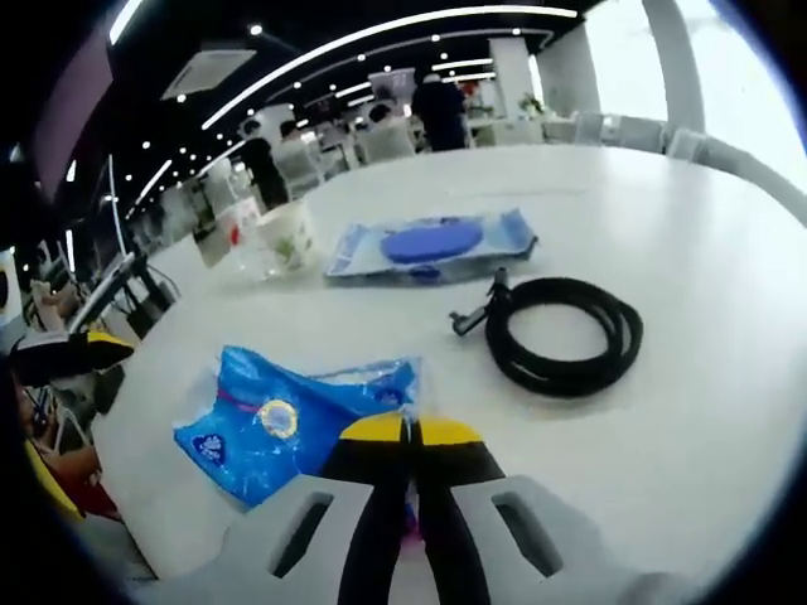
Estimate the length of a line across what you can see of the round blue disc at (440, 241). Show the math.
Actual span ≈ 10.4 cm
Edge pixels: (382, 251), (481, 235)
Apparent span = √((481 - 382)² + (251 - 235)²) = 100 px
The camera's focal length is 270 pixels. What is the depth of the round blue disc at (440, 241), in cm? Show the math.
Distance from the camera = focal length · actual span / apparent span = 270 · 10.4 / 100 = 28.1 cm
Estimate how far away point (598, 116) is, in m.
1.57
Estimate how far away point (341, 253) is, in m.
0.29
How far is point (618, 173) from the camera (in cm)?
40.7
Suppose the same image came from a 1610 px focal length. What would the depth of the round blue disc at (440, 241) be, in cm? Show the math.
Distance from the camera = focal length · actual span / apparent span = 1610 · 10.4 / 100 = 167.4 cm
